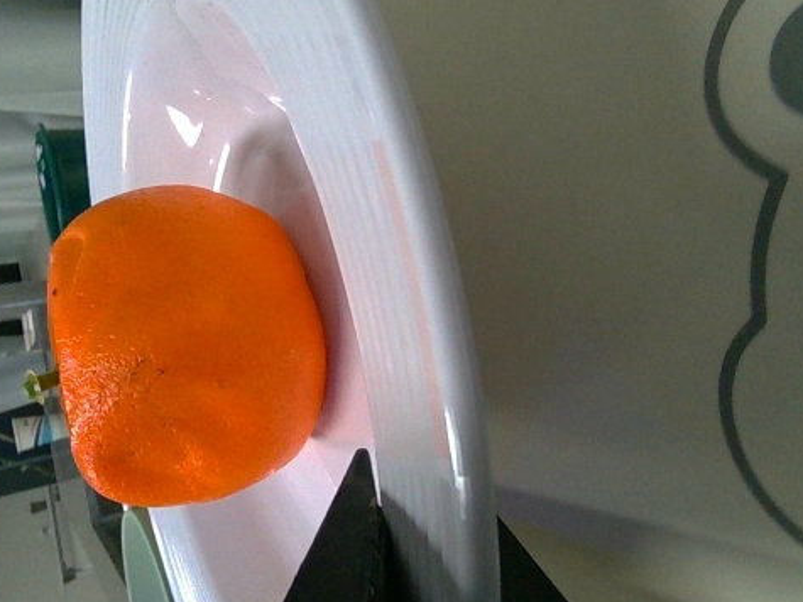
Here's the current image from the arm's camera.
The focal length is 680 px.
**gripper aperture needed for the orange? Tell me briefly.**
Maybe 57 millimetres.

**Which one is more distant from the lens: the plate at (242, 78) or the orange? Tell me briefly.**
The plate.

